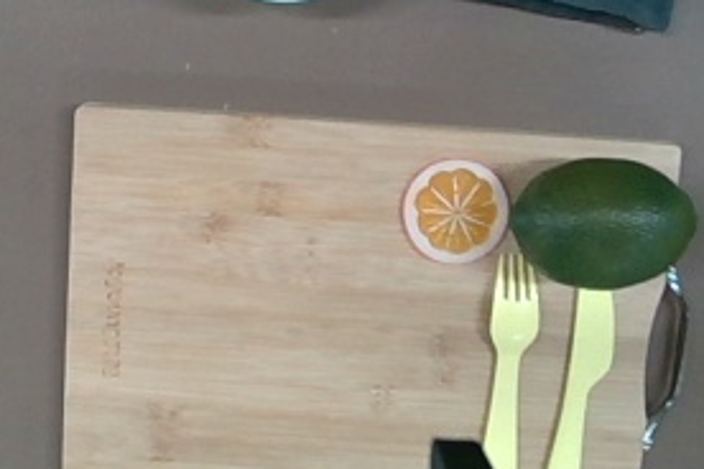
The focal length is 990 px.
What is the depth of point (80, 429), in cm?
56.7
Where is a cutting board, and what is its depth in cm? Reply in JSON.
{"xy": [271, 355], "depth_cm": 55.3}
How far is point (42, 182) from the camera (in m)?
0.562
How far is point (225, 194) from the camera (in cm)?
54.2
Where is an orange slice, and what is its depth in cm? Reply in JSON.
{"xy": [452, 212], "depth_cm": 53.2}
